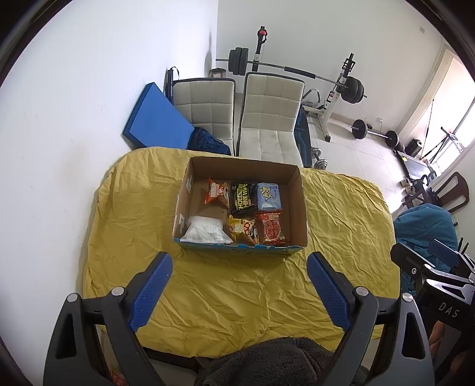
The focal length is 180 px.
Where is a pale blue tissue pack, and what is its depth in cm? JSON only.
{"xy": [269, 196], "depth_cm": 52.8}
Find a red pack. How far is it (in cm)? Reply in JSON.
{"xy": [272, 227], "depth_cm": 49.2}
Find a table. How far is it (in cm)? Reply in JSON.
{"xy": [237, 291], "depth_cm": 43.1}
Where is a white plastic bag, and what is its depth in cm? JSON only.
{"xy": [205, 232], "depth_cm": 41.1}
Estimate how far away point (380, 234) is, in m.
0.541
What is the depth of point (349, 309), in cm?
6.0
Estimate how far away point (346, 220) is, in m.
0.563
